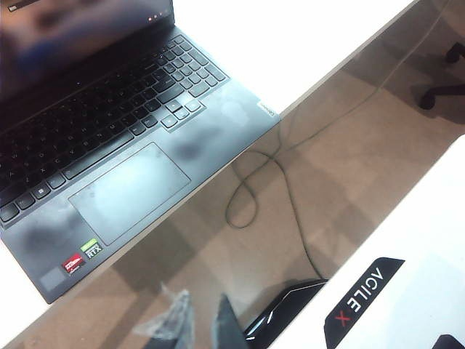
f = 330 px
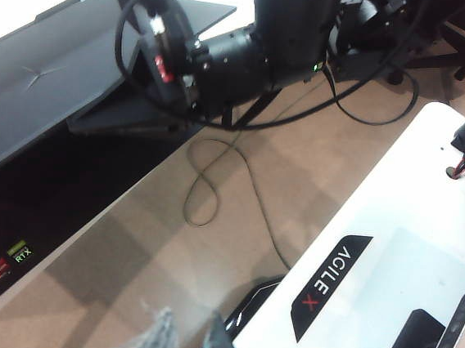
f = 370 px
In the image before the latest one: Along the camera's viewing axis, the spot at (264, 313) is 40.8 in out.
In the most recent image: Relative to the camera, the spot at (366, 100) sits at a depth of 60.8 in.
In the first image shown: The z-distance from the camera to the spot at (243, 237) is 45.9 in.
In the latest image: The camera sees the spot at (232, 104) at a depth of 11.6 in.
